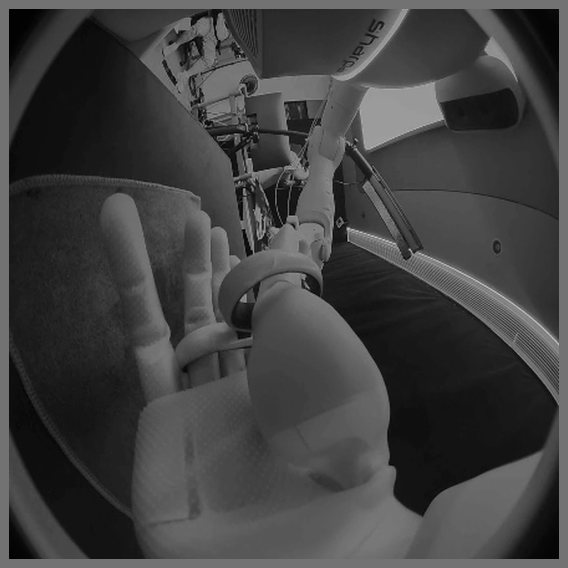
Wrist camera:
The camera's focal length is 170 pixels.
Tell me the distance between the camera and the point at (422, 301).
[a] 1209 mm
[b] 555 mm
[a]
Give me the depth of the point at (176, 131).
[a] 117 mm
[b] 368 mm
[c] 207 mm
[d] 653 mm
[c]
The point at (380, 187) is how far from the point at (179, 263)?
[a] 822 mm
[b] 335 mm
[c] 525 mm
[a]
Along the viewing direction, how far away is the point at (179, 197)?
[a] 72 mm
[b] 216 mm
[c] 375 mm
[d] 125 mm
[b]
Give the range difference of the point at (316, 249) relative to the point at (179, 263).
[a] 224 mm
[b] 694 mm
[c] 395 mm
[a]
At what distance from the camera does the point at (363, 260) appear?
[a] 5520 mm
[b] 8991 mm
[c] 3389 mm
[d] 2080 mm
[d]
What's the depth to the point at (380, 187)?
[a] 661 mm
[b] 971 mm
[a]
